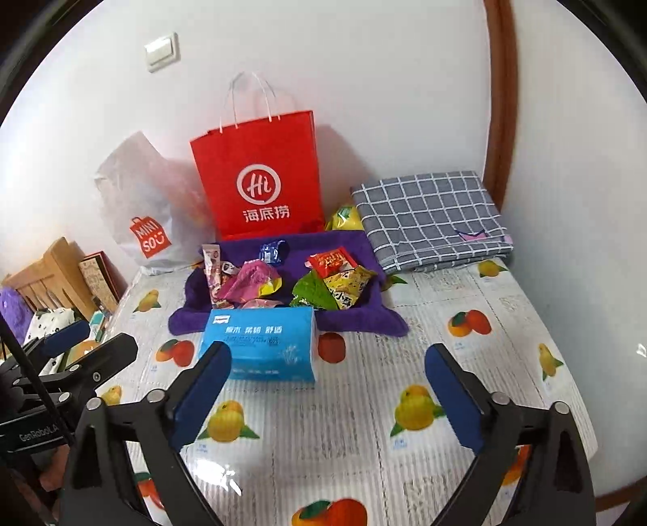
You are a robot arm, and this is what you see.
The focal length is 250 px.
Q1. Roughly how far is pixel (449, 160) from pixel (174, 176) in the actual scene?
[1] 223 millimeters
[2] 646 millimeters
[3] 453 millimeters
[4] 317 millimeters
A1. [2]

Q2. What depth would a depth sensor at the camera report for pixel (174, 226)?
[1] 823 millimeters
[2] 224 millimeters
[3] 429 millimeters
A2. [3]

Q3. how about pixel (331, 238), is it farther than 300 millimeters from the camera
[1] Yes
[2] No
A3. [1]

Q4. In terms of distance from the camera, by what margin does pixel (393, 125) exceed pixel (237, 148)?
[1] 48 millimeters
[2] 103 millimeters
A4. [2]

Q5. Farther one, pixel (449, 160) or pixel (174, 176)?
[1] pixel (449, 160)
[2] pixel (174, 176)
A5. [1]

